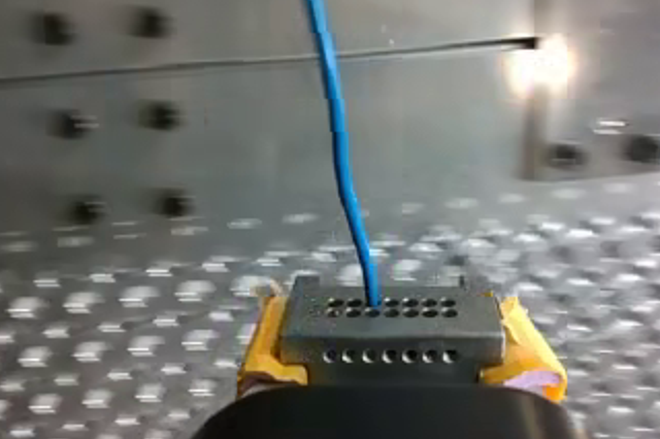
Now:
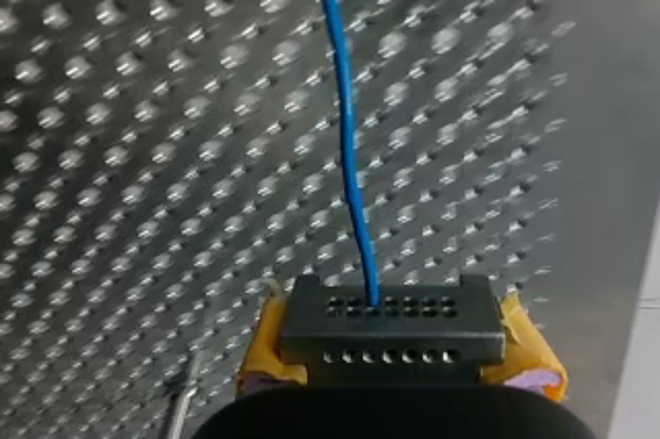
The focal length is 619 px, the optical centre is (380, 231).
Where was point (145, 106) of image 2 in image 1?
out of view
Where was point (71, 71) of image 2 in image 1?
out of view
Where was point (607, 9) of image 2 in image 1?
out of view
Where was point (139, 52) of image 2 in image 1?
out of view
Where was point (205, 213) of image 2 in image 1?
out of view
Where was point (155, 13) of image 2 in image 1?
out of view
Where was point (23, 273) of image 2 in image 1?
out of view
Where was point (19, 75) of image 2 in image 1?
out of view
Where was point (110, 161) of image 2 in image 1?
out of view
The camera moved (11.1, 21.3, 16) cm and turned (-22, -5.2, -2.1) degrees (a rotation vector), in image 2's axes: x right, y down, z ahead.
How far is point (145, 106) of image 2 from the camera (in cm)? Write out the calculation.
In image 1: out of view, so can't triangulate
Depth by eye ≈ 24.9 cm
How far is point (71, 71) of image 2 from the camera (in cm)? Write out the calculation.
In image 1: out of view, so can't triangulate
Depth by eye ≈ 24.0 cm
